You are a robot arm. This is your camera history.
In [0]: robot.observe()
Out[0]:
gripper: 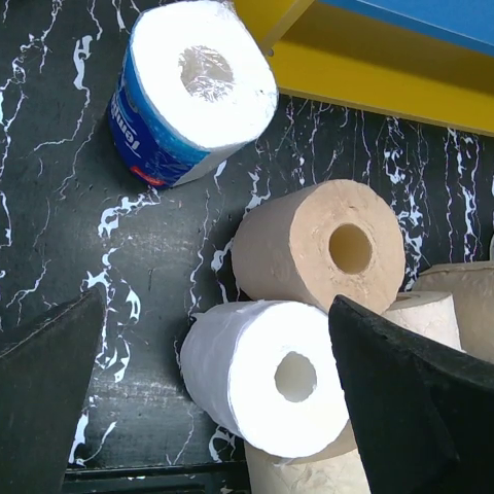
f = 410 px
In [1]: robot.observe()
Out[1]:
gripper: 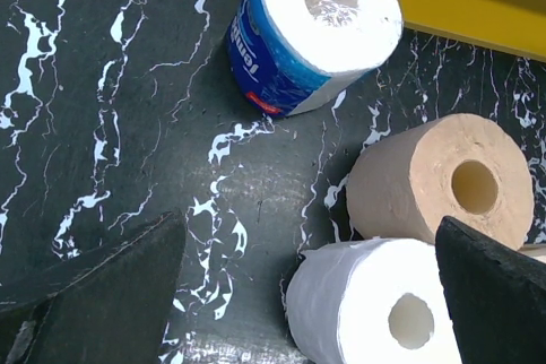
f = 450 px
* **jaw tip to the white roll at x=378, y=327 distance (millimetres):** 163
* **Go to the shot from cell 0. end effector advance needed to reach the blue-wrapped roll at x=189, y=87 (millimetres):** 174
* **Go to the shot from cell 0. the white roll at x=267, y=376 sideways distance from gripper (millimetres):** right by 36
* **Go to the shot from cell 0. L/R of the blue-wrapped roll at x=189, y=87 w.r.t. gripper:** left
